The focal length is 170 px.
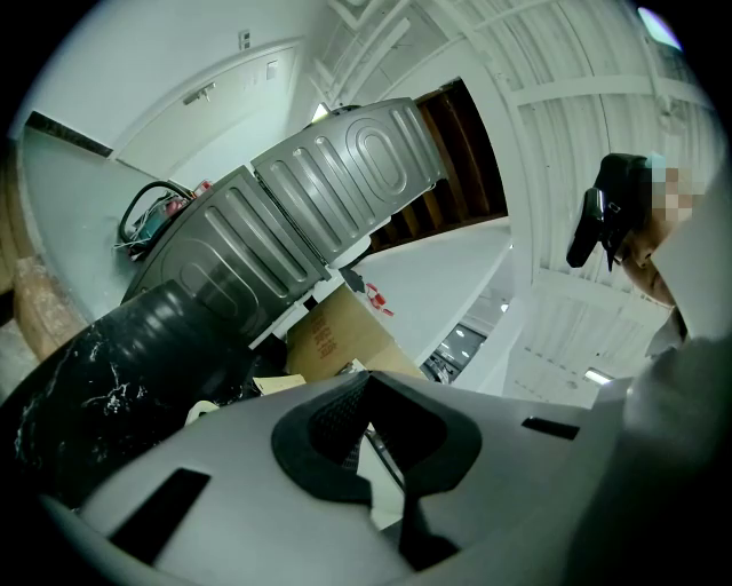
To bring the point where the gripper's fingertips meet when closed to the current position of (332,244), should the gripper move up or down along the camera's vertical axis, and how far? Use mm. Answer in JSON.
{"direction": "up", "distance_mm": 230}

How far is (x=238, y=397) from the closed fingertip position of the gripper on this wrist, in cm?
29.2

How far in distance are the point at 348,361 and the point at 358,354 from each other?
4.5cm

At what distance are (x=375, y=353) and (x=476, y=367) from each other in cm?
179.4

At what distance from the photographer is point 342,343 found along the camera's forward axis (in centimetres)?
66.8

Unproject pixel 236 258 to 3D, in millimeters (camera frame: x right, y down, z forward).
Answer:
(-466, -108, 519)

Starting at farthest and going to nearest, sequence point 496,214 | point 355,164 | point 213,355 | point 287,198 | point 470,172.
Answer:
1. point 496,214
2. point 470,172
3. point 355,164
4. point 287,198
5. point 213,355

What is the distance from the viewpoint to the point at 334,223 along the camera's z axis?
65.0cm

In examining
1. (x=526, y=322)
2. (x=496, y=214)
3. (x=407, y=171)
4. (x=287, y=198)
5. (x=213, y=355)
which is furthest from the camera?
(x=526, y=322)

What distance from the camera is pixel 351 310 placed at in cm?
78.6

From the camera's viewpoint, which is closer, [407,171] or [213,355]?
[213,355]

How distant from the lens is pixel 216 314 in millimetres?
528

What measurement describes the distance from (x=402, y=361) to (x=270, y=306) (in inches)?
21.43

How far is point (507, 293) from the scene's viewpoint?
195.7 centimetres

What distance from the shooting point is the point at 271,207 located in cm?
52.9

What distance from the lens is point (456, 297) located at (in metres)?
1.32

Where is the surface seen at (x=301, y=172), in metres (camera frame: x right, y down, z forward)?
(-0.243, -0.424, 0.536)

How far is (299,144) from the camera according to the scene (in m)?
0.50

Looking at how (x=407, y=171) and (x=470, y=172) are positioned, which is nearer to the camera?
(x=407, y=171)

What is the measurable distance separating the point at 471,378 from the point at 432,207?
6.410 feet

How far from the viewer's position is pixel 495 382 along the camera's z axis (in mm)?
1669

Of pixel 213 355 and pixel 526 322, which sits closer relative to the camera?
pixel 213 355

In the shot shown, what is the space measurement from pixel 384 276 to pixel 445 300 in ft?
2.95

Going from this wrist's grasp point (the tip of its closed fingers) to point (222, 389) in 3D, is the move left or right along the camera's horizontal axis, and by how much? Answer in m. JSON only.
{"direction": "left", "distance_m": 0.246}

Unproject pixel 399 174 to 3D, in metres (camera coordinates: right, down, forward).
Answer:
(0.147, -0.535, 0.717)

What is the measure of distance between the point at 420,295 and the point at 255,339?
4.395 feet

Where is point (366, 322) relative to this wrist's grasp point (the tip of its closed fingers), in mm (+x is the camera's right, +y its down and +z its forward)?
(-15, 82, 581)
